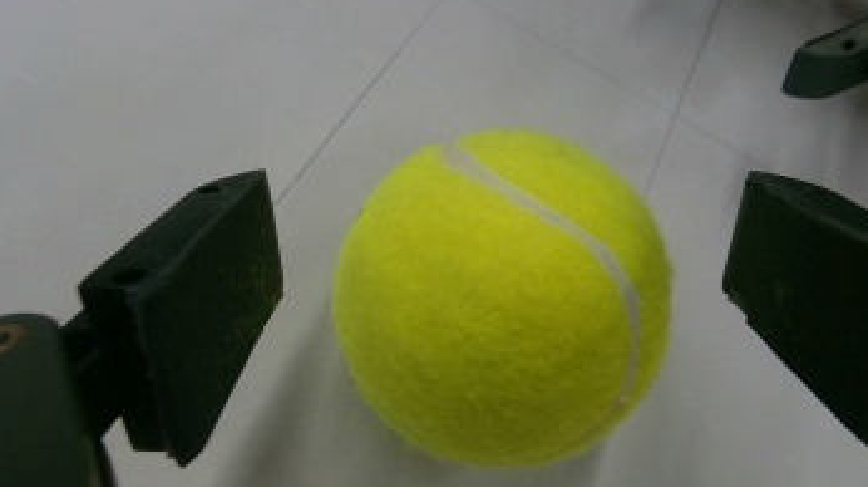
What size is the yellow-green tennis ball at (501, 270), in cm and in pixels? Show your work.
Physical span ≈ 5.7 cm
Endpoints: (501, 131), (501, 465)
Span in the image = 465 - 131 = 334 px
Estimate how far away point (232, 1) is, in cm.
16.7
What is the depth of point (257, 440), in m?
0.121
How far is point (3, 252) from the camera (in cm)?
12.3
